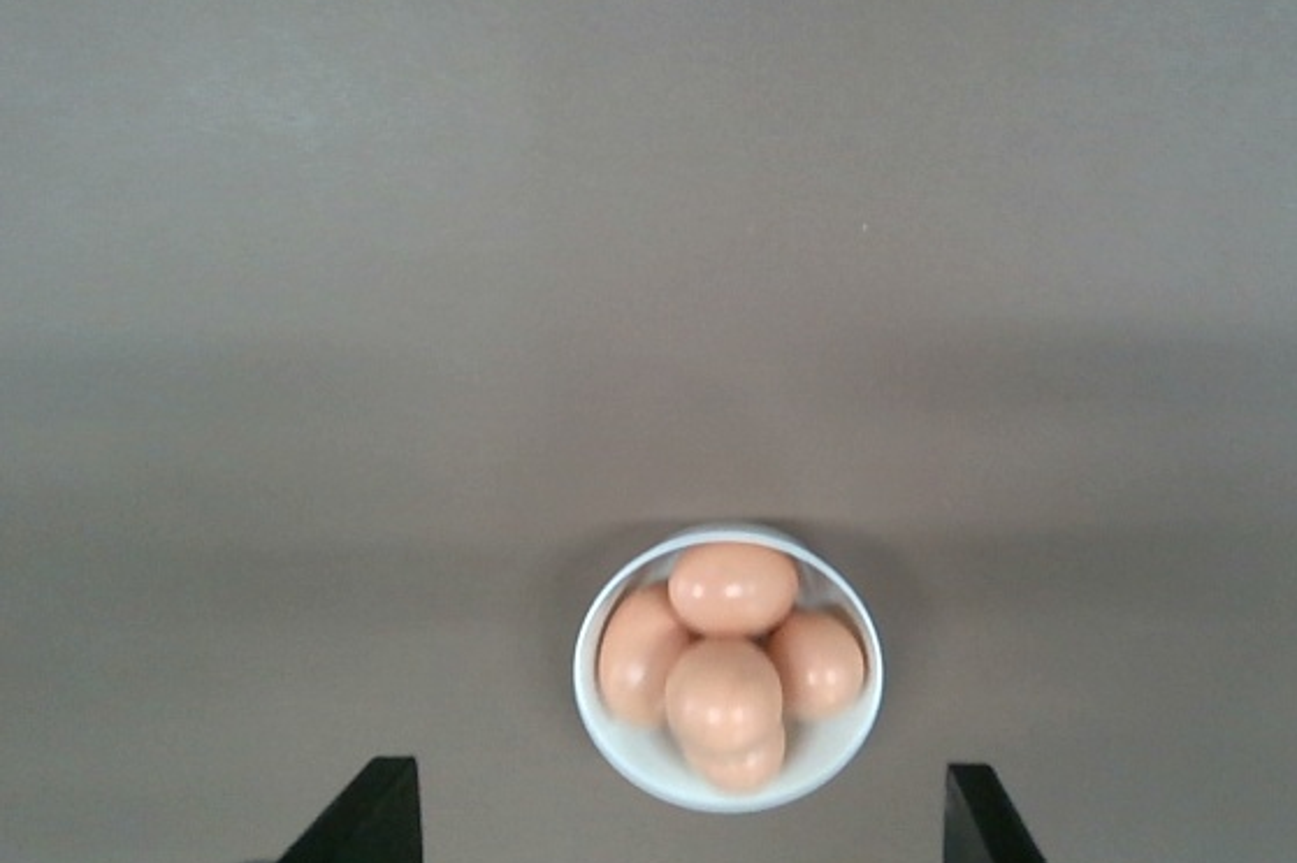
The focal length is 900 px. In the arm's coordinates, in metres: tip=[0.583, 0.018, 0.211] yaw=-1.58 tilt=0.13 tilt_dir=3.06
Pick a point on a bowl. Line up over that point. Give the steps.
Bowl: pixel (641, 755)
Spot straight below the gripper: (721, 473)
Offset right in the picture: about -0.034 m
Offset up in the picture: about -0.109 m
Picture right, in the arm's axes = (cos(yaw), sin(yaw)) = (cos(-1.58), sin(-1.58)) = (-0.009, -1.000)
Picture up, in the arm's axes = (-sin(yaw), cos(yaw)) = (1.000, -0.009)
Move = offset right * picture right + offset up * picture up = -0.034 * (-0.009, -1.000) + (-0.109) * (1.000, -0.009) = (-0.109, 0.035) m
Goal = tip + move = (0.583, 0.018) + (-0.109, 0.035) = (0.474, 0.053) m
Length of the move = sqrt((-0.109)^2 + 0.035^2) = 0.114 m
Lined up to begin with (within 0.02 m)? 0.114 >= 0.02, so no
